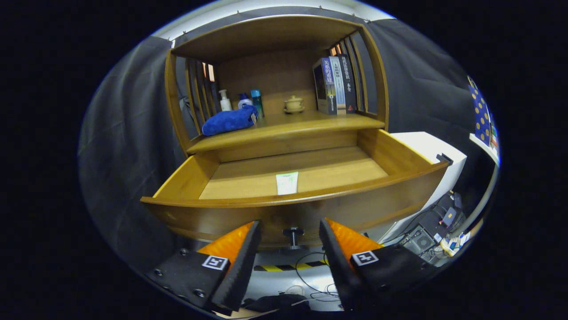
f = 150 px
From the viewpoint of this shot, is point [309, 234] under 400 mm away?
yes
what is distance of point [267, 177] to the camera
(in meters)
The camera is 0.379 m from point [267, 177].
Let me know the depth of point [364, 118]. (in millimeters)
Estimated at 369 mm.
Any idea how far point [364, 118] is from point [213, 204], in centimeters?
Best guess: 43.8 cm.
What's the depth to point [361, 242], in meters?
Somewhere near 0.086 m.
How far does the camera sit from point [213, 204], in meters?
Depth: 0.142 m.
